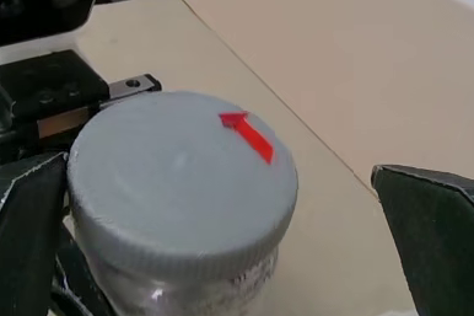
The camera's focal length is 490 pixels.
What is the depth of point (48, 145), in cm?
16.9
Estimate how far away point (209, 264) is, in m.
0.09
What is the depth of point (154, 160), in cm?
10.2
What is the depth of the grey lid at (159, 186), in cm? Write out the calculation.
Actual span ≈ 4.5 cm
Edges: (70, 186), (296, 186)
Span in pixels = 296 - 70 = 226 px
Distance = focal length * actual span / span in pixels = 490 * 4.5 / 226 = 9.8 cm
